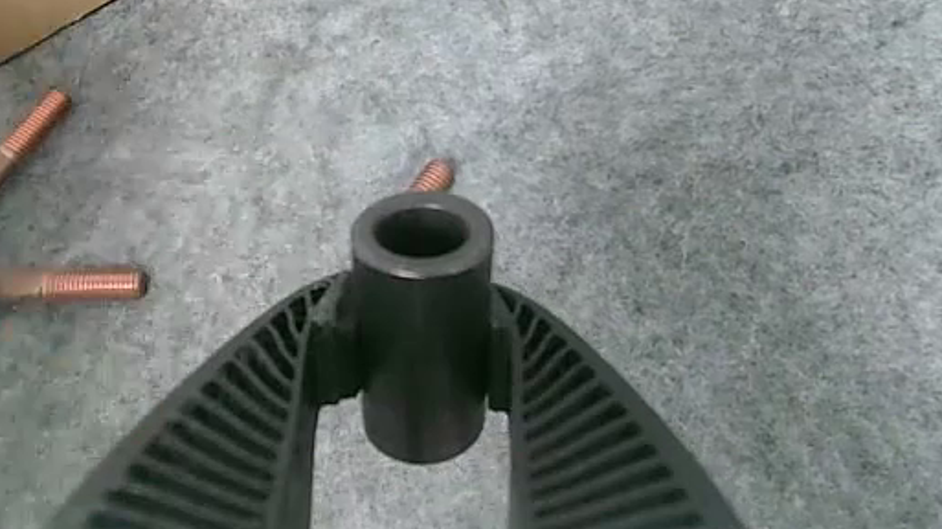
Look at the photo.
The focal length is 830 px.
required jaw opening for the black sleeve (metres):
0.025
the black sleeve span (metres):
0.041
